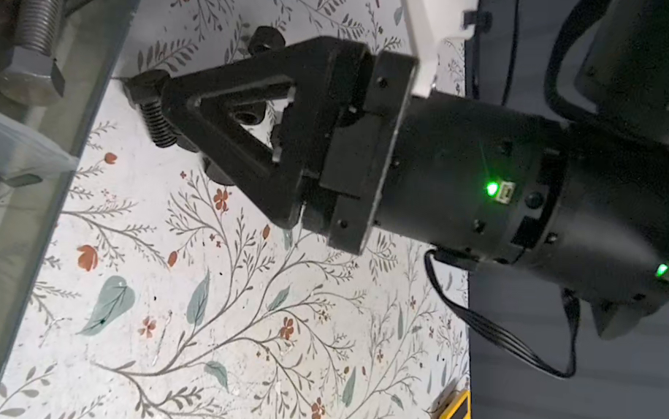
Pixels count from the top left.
depth reading for the surface at (245, 22) = 32.3 cm
camera depth of the surface at (217, 127) = 20.6 cm
the surface at (483, 128) depth estimate = 19.9 cm
farther from camera (the surface at (152, 63) vs the surface at (449, 388)) = The surface at (449, 388)
the surface at (240, 80) distance from viewpoint = 19.7 cm
line length the surface at (240, 80) to the surface at (245, 22) = 14.4 cm
lens-to-surface at (651, 22) distance = 17.0 cm
